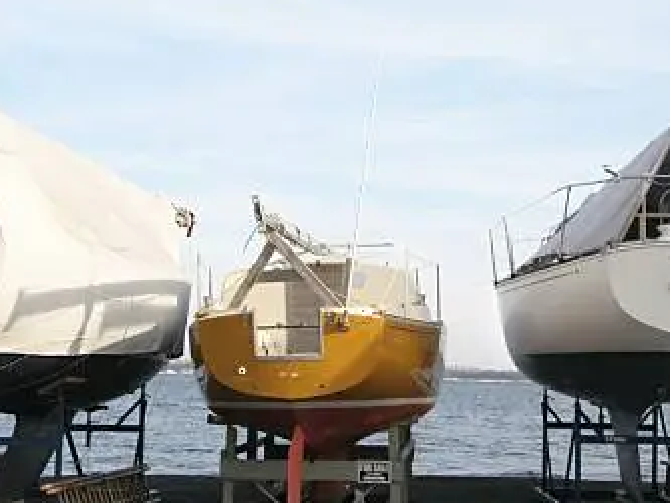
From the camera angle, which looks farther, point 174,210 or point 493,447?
point 493,447

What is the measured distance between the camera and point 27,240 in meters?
14.3

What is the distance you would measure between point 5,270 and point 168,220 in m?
7.01

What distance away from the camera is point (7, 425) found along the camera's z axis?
6770 centimetres

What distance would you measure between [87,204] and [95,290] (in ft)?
4.47

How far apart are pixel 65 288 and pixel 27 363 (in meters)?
0.99

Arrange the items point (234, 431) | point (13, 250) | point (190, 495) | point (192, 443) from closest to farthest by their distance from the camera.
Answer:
point (13, 250) < point (234, 431) < point (190, 495) < point (192, 443)

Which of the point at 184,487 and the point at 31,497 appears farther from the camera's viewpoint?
the point at 184,487

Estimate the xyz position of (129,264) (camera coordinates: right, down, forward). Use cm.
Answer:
(-271, 17, 1737)

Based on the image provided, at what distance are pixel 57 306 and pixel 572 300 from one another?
6.81 m

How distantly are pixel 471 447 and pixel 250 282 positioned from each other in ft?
127

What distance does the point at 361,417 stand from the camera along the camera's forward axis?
53.1ft

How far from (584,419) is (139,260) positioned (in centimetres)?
681

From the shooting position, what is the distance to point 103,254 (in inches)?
647

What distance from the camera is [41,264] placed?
1457 cm

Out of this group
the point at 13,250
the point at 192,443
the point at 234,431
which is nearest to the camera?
the point at 13,250

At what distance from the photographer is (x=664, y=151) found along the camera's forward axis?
1799 centimetres

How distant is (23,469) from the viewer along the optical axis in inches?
664

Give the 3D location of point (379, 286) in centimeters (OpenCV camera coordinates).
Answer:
(64, 51, 1921)

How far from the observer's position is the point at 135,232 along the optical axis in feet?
61.0

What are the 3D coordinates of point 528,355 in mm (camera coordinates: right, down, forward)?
(2956, 1584, 20311)

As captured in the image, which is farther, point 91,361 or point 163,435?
point 163,435

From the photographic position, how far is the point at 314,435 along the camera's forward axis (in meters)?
16.1
